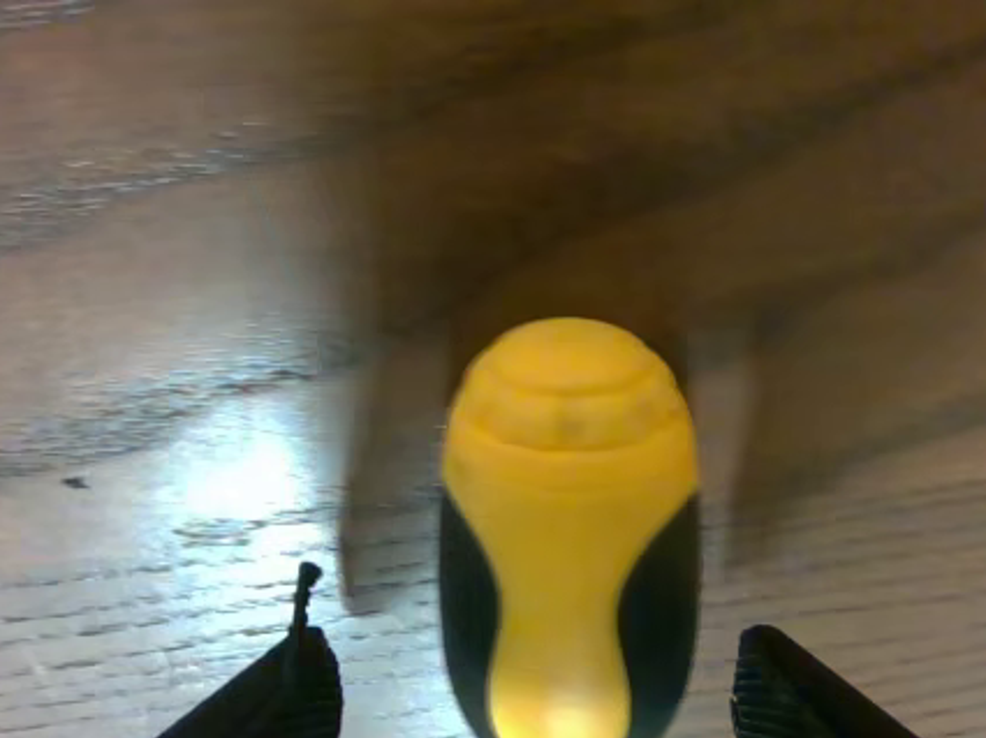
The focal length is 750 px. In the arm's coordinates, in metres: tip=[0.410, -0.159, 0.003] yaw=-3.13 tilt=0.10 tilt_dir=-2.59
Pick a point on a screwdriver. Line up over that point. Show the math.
Screwdriver: pixel (568, 570)
Spot straight below the gripper: (530, 688)
Offset right in the image ≈ 0.002 m
Offset up in the image ≈ 0.030 m
Image right, in the arm's axes = (cos(yaw), sin(yaw)) = (cos(-3.13), sin(-3.13)) = (-1.000, -0.012)
Image up, in the arm's axes = (-sin(yaw), cos(yaw)) = (0.012, -1.000)
Move = offset right × image right + offset up × image up = 0.002 × (-1.000, -0.012) + 0.030 × (0.012, -1.000) = (-0.002, -0.030) m
Target = tip + move = (0.410, -0.159) + (-0.002, -0.030) = (0.408, -0.189) m
Distance to move = √((-0.002)² + (-0.030)²) = 0.030 m
Lined up already (within 0.02 m)? 0.030 ≥ 0.02, so no
